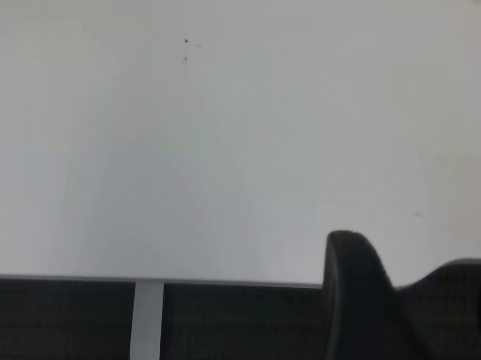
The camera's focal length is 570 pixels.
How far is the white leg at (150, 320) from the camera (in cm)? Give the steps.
Real size ≈ 6.0 cm
Opposite edges: (132, 320), (161, 321)
Size in the image = √((161 − 132)² + (321 − 320)²) = 29 px
Depth = focal length × real size / size in the image = 570 × 6.0 / 29 = 117.9 cm
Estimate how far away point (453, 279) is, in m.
1.248
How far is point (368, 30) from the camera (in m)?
0.565
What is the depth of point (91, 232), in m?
0.475
